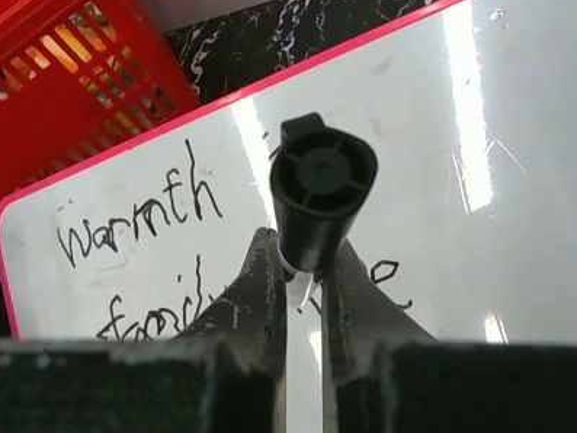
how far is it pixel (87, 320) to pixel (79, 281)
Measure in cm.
About 2.6 cm.
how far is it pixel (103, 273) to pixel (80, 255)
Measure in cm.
About 2.3 cm.
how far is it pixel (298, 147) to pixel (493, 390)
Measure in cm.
About 4.1 cm.
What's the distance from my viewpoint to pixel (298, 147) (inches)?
2.7 in or so.
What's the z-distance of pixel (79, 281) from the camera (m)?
Its depth is about 0.384 m.
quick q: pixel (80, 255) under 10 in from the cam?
no
